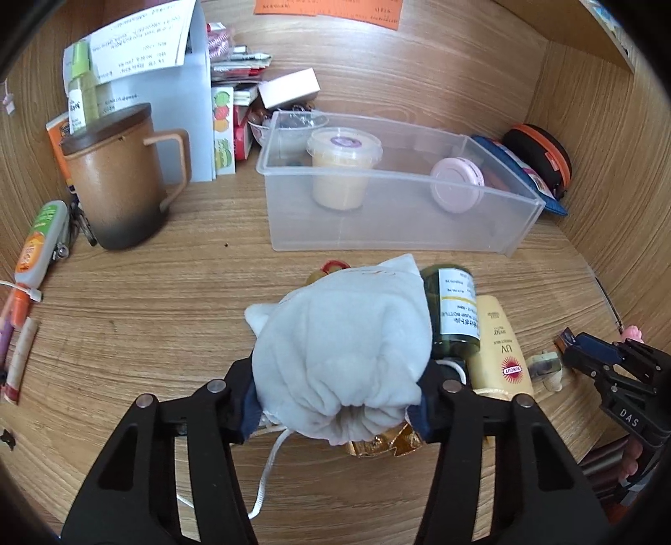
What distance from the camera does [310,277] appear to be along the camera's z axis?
6.94 inches

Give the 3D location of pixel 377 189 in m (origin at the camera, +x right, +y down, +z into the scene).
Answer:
(0.028, -0.055, 0.165)

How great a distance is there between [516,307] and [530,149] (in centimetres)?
31.6

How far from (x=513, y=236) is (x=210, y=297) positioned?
283 millimetres

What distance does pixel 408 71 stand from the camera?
0.996ft

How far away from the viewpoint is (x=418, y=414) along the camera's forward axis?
7.5 centimetres

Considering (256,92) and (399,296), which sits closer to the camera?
(399,296)

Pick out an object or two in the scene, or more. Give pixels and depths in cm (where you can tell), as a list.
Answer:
- cream tub (342,172): 15.1 cm
- brown lidded mug (115,176)
- dark green bottle (451,310): 12.8 cm
- pink round case (457,185): 16.6 cm
- yellow UV tube (499,348): 13.2 cm
- white drawstring pouch (344,344): 8.1 cm

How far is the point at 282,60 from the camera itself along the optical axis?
273 millimetres

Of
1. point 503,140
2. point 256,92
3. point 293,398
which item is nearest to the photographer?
point 293,398

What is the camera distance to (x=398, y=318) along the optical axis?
86 mm

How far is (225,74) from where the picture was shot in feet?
0.636

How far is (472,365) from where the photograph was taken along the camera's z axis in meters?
0.135

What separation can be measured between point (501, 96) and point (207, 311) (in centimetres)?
56.7

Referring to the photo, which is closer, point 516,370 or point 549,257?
point 516,370

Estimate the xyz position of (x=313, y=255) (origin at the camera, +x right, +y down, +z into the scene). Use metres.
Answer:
(-0.017, -0.013, 0.203)

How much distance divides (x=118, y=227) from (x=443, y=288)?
248 millimetres

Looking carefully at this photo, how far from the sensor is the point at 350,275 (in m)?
0.101
